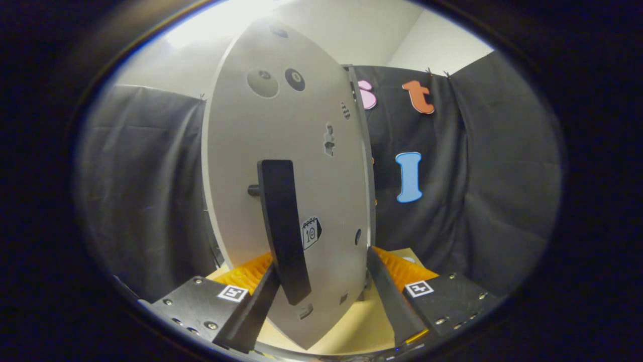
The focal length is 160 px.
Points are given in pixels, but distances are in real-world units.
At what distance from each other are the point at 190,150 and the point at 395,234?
1268 mm

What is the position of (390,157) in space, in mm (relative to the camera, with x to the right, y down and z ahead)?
(313, -169, 746)

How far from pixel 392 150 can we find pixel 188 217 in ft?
3.897

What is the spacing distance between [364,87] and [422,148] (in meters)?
0.470

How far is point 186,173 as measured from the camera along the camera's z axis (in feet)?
2.204

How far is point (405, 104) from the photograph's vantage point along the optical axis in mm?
683

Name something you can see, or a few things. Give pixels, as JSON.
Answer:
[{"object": "pale wooden tabletop", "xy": [357, 326]}, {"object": "black vertical bar handle", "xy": [283, 226]}, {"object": "white cabinet door", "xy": [281, 131]}]

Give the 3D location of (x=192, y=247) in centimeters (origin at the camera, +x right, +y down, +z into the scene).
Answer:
(-80.6, 41.2, 68.1)

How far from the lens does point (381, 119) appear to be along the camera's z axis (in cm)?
71.8

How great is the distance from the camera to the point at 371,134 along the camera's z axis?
0.740 m

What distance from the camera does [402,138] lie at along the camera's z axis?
0.719 metres

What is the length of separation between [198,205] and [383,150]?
3.546 feet

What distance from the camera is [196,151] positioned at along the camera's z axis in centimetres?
70.6

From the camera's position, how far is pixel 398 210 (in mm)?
786

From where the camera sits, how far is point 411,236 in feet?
2.610
